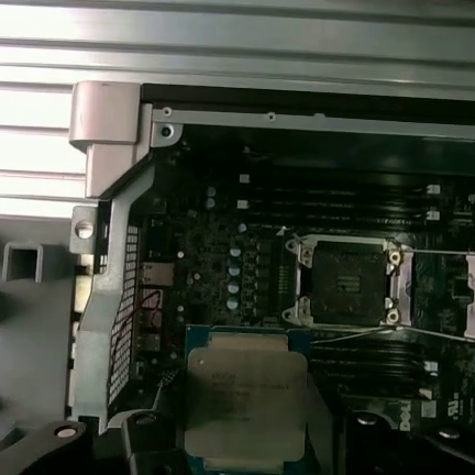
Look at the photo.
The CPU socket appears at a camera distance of 13.7 in.
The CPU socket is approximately 3.4 in in width.
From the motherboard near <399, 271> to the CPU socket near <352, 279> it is 1.5 in.
